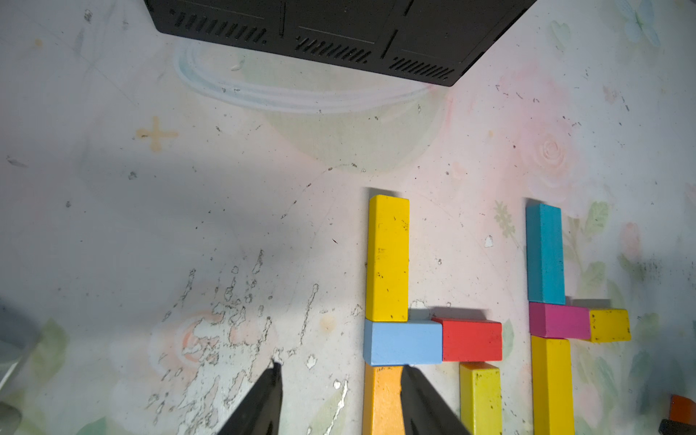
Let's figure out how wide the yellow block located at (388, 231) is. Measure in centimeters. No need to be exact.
3
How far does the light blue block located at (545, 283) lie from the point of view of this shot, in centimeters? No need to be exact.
23
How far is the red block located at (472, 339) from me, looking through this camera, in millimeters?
199
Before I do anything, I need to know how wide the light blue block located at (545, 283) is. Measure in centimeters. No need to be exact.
3
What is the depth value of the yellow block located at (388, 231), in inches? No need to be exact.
7
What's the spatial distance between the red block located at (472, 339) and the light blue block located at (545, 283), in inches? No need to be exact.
4
